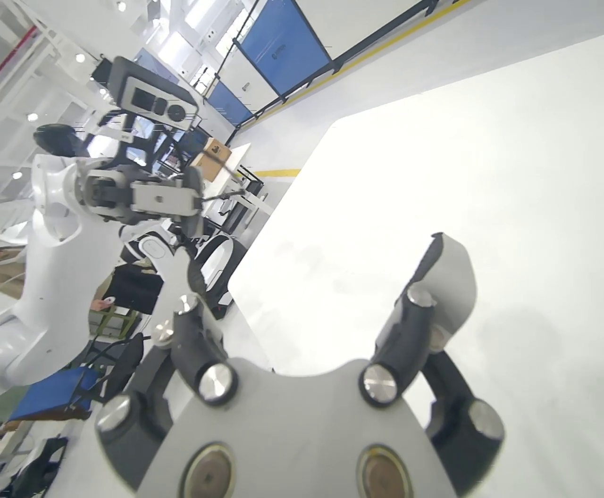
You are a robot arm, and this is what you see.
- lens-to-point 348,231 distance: 0.38 m.
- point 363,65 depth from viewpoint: 2.17 m.
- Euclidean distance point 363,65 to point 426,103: 2.33 m.
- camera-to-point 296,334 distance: 0.34 m.
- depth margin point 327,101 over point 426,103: 1.99 m.
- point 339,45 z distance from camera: 2.39 m.
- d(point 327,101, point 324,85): 0.48 m.
